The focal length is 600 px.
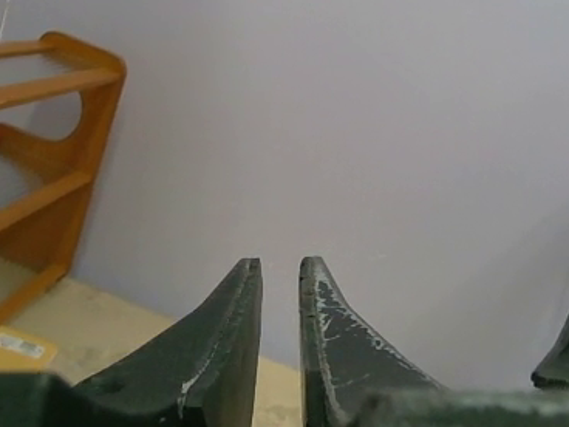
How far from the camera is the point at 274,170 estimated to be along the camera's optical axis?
0.79 metres

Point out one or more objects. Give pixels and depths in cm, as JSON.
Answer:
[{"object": "wooden rack", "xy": [87, 157], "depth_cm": 74.2}]

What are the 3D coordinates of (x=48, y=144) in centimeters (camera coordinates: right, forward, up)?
(-28.8, 74.6, 8.5)

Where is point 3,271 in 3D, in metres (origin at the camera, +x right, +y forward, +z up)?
(-0.354, 0.782, -0.072)

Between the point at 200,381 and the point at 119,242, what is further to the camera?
the point at 119,242

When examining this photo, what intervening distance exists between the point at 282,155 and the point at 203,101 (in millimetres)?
123

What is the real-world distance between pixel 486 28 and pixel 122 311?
0.58 meters

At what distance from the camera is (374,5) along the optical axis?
2.351ft

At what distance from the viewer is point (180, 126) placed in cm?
78.8

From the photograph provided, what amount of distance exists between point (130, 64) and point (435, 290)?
500 mm

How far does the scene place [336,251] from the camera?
81.1 centimetres

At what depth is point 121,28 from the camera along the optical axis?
2.495 ft

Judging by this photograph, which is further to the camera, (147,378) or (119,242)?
(119,242)

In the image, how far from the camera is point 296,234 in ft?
2.66

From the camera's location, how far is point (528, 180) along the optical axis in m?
0.76

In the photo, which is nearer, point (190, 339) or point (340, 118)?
point (190, 339)

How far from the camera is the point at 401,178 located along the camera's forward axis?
775 millimetres

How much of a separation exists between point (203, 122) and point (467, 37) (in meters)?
0.35
